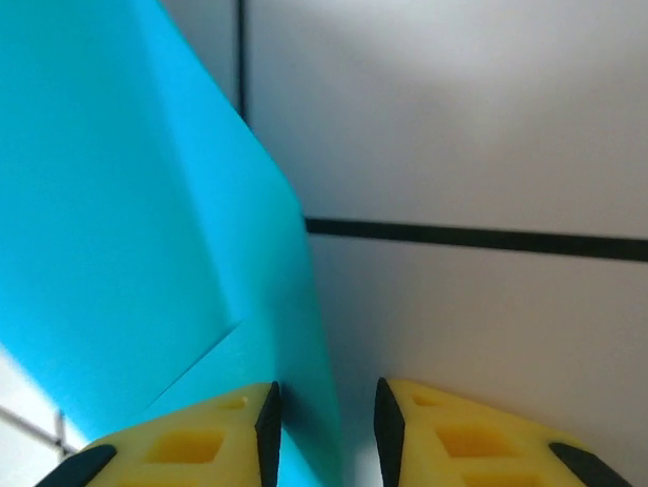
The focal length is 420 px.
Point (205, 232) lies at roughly 10.9 cm from the camera.
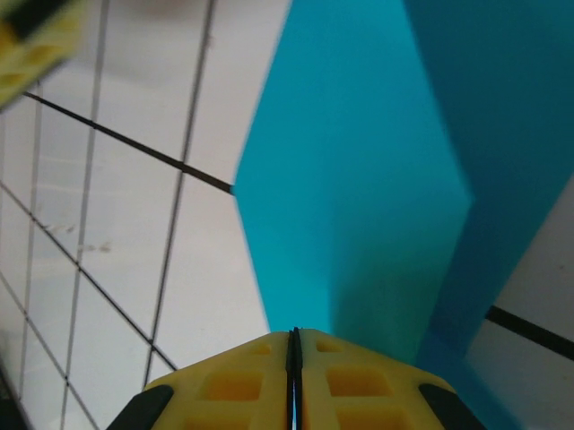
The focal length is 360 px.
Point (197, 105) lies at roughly 15.8 cm from the camera.
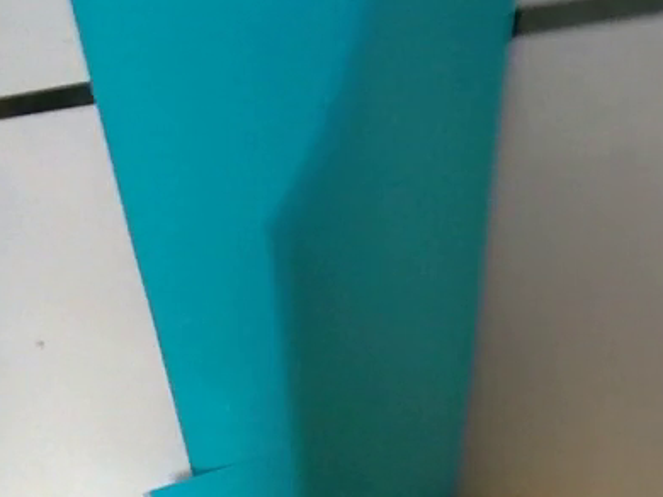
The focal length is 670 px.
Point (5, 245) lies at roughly 12.7 cm from the camera.
